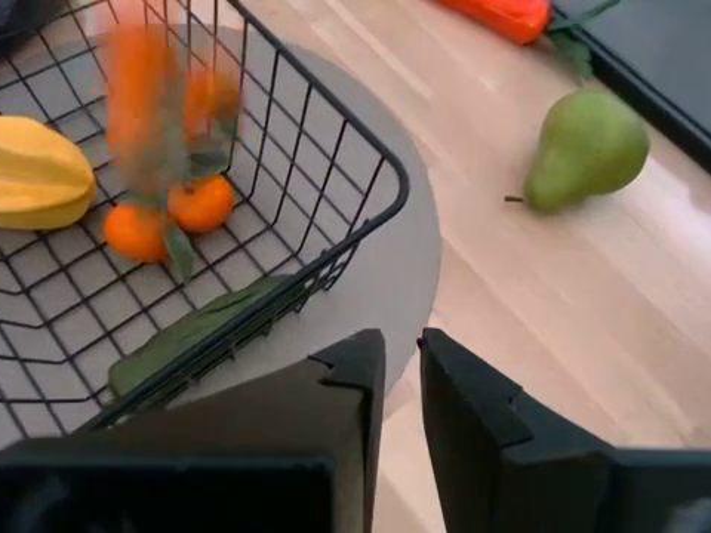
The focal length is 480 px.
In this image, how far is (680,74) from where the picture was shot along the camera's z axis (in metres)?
0.49

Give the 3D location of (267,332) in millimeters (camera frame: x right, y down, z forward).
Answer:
(-58, 43, 313)

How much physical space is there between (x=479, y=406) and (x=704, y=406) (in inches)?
14.94

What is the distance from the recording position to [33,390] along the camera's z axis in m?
0.28

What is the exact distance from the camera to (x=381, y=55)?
44.3 centimetres

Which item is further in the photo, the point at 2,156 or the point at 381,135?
the point at 381,135

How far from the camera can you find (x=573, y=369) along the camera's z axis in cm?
33.9

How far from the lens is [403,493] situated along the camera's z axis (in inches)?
11.21

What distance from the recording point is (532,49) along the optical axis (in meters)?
0.47

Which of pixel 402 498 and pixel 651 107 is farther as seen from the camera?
pixel 651 107

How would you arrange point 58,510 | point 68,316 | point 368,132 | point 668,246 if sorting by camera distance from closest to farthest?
point 58,510
point 368,132
point 68,316
point 668,246

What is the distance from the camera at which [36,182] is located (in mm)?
278

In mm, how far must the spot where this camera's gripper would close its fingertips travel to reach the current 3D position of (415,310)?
238

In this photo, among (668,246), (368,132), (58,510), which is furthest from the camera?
(668,246)

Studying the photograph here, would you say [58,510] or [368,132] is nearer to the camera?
[58,510]

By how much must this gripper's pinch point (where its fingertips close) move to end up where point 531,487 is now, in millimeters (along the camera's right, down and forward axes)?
(9, 6, -57)

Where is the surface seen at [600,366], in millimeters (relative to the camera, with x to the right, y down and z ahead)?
(178, 73, 345)

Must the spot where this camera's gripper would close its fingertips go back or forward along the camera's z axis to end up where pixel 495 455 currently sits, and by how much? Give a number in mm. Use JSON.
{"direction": "back", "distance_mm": 49}

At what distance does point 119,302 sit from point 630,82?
48.2 centimetres

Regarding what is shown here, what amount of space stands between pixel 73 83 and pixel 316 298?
27.1cm

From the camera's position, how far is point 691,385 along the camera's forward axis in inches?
13.92

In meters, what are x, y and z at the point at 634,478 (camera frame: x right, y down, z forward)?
(0.021, 0.016, 0.035)

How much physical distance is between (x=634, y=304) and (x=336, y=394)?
14.88 inches

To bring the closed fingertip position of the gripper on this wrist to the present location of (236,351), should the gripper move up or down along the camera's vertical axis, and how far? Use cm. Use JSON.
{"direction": "down", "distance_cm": 3.5}

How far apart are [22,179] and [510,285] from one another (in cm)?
33.0

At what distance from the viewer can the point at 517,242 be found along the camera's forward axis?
38.0 cm

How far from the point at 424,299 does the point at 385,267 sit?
3.7cm
